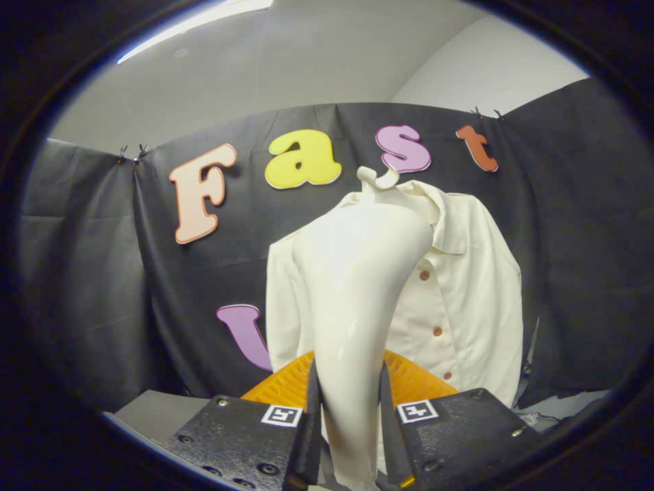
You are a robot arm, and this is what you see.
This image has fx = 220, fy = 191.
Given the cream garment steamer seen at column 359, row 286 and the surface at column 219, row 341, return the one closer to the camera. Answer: the cream garment steamer seen at column 359, row 286
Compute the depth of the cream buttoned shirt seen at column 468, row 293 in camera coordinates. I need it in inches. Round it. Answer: 11 inches
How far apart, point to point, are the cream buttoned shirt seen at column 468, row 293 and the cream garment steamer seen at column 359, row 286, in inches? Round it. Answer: 10 inches
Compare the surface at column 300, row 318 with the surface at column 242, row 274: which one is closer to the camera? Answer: the surface at column 300, row 318
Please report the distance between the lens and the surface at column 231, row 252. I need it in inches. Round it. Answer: 23 inches
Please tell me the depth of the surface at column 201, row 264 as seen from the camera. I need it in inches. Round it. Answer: 23 inches
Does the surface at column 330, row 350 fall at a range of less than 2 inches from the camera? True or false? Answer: false
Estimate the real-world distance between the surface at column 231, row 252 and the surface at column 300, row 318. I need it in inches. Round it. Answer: 16 inches
